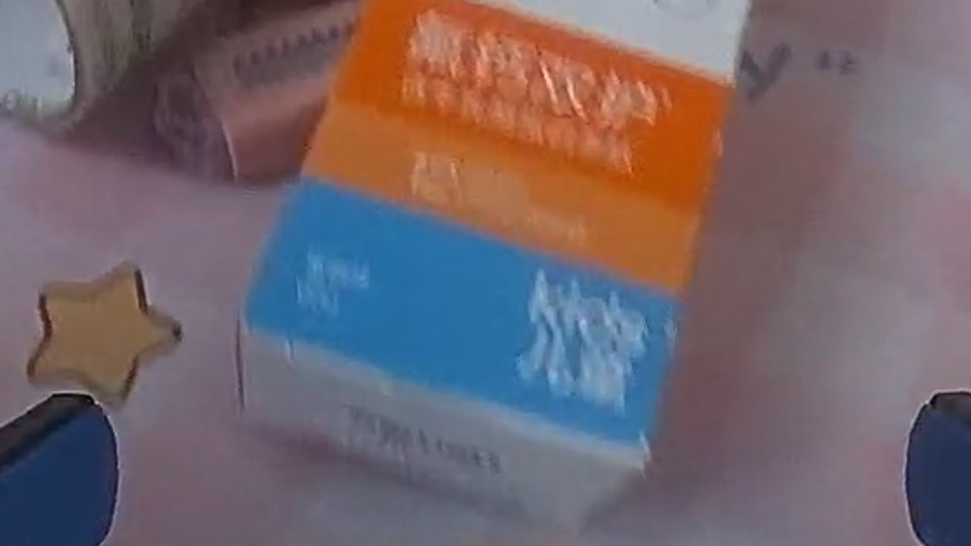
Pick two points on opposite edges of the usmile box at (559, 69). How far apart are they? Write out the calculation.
Physical size ≈ 5.3 cm
Opposite edges: (359, 14), (728, 116)
Size in the image = √((728 − 359)² + (116 − 14)²) = 383 px
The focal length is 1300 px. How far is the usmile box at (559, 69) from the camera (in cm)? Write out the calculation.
Depth = focal length × physical size ÷ size in the image = 1300 × 5.3 ÷ 383 = 18.0 cm
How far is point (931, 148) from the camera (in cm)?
23.7
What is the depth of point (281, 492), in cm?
18.8
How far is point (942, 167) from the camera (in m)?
0.234
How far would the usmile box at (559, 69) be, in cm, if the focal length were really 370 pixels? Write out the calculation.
Depth = focal length × physical size ÷ size in the image = 370 × 5.3 ÷ 383 = 5.1 cm
